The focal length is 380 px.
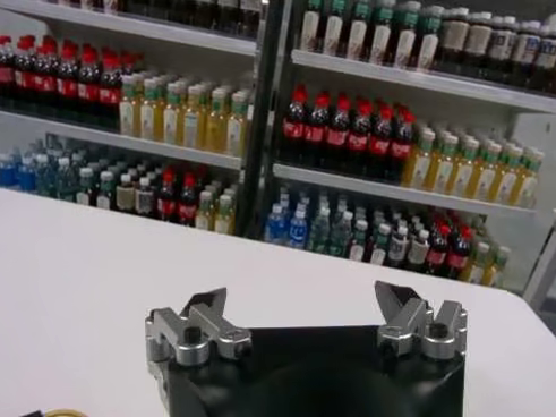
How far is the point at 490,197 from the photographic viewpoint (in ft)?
3.961

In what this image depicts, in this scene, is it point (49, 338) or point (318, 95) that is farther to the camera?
point (318, 95)

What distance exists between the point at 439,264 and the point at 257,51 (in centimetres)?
92.2

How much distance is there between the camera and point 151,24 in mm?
1158

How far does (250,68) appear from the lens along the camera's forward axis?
56.58 inches

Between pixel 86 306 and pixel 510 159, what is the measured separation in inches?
49.18

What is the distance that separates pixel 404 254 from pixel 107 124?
3.671 ft

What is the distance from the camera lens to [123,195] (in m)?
1.338

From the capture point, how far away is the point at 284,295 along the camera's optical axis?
0.442m

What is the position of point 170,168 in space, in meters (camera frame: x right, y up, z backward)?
(-0.391, 0.146, -1.392)

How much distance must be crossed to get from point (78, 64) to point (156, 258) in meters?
1.064

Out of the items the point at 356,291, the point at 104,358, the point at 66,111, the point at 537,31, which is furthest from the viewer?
the point at 66,111

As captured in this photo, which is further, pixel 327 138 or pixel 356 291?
pixel 327 138

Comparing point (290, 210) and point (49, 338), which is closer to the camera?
point (49, 338)

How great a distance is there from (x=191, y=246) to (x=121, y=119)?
92.2 cm

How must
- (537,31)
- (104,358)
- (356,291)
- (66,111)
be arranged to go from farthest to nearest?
(66,111) → (537,31) → (356,291) → (104,358)

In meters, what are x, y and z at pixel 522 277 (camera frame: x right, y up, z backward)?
(0.878, -0.245, -1.297)

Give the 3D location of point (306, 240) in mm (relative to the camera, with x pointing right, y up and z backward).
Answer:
(103, -115, -1341)

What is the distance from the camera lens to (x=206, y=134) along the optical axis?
1.267 m

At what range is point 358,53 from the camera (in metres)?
1.156

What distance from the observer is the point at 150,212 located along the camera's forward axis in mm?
1366

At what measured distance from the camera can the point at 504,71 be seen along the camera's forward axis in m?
1.131

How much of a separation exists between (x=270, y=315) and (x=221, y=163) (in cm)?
91.2
